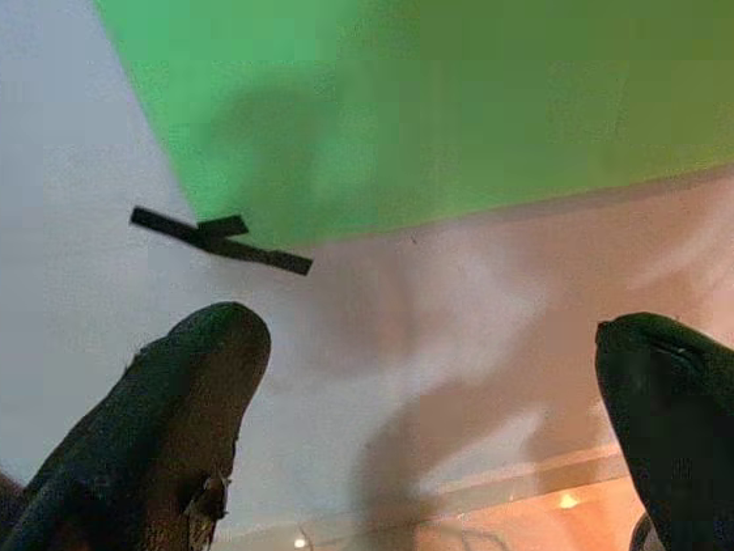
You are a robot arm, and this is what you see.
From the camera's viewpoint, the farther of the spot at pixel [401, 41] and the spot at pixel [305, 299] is the spot at pixel [305, 299].
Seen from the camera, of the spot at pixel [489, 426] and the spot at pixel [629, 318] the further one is the spot at pixel [489, 426].
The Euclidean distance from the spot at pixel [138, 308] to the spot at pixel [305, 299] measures 0.123 m.
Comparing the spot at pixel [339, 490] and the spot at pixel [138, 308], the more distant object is the spot at pixel [339, 490].
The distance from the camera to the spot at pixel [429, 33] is 0.280 m.
